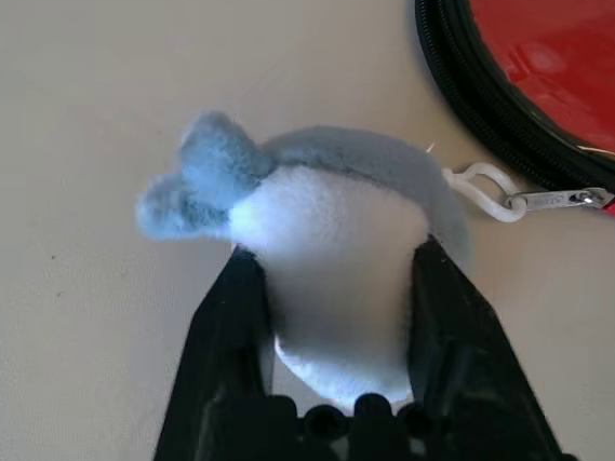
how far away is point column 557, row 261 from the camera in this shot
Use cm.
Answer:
Point column 557, row 261 sits about 16 centimetres away.
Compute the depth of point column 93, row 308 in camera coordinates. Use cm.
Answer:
Point column 93, row 308 sits about 16 centimetres away.
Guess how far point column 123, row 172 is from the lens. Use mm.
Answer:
About 168 millimetres from the camera.
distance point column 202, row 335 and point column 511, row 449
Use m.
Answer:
~0.05 metres
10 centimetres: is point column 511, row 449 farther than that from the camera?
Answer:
No
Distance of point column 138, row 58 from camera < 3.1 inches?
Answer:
No
